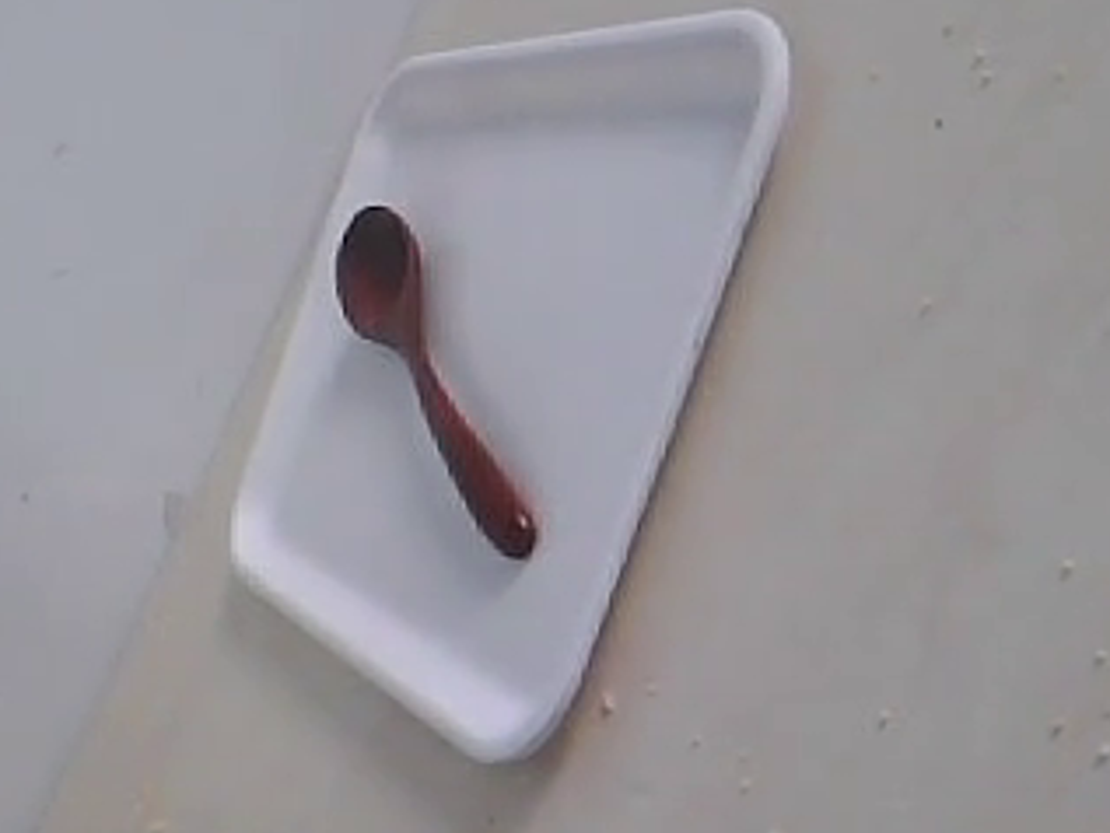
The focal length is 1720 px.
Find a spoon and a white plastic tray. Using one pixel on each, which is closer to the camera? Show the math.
Spoon: at (376, 267), depth ≈ 59.3 cm
White plastic tray: at (572, 173), depth ≈ 50.7 cm
Compare the depths: 50.7 < 59.3
Answer: white plastic tray
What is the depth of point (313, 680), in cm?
56.0
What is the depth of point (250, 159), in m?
0.67
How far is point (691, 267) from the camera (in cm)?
43.4
